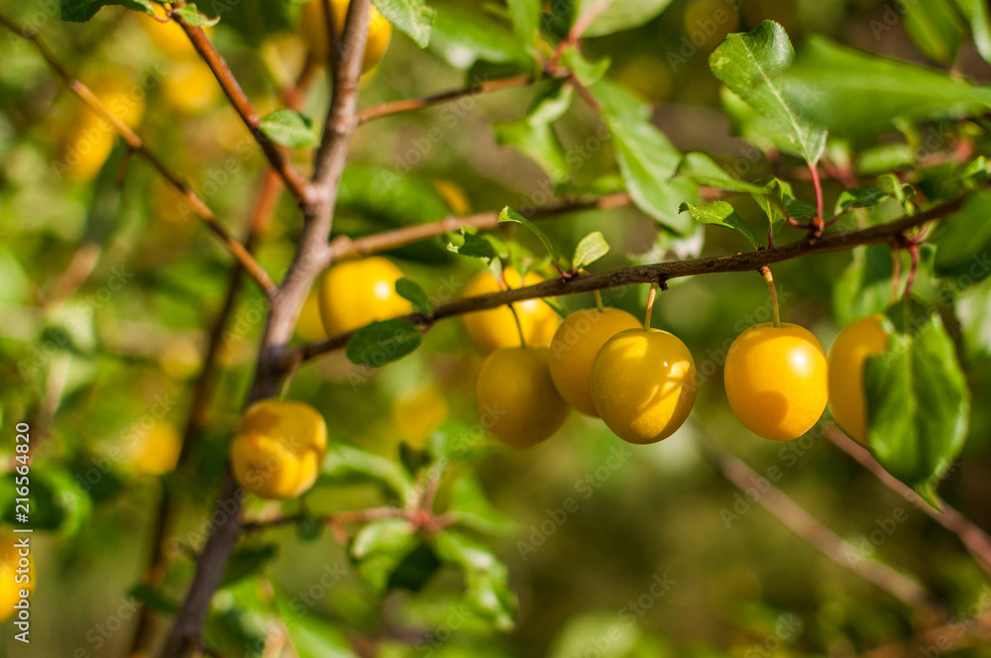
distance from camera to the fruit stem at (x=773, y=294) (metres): 0.187
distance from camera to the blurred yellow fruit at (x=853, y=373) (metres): 0.201
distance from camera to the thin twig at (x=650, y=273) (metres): 0.185
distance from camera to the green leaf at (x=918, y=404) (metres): 0.187
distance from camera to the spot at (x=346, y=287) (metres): 0.276
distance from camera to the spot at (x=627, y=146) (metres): 0.256
